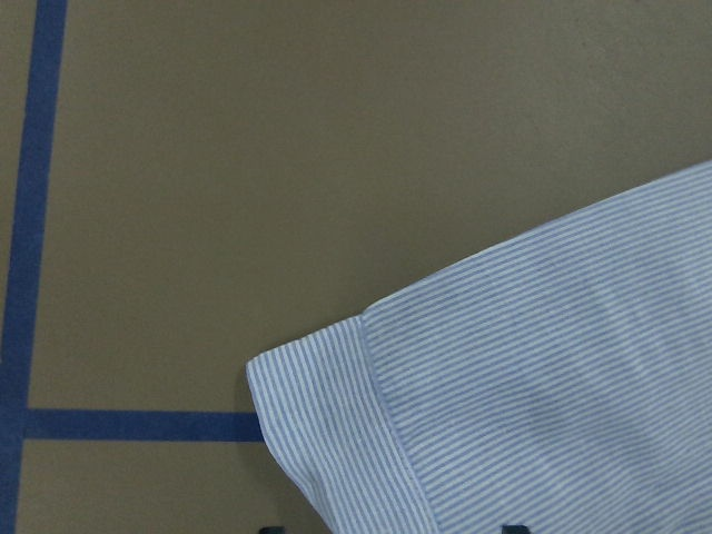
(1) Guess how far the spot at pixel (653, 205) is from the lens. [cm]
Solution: 21.2 cm.
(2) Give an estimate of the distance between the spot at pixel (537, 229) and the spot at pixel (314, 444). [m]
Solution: 0.116 m.
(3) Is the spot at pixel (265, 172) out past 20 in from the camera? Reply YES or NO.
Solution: NO.
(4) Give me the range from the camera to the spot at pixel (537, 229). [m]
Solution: 0.202 m.
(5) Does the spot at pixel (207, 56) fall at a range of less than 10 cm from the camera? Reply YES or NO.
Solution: NO.
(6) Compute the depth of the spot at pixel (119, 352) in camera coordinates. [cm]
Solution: 17.6 cm.
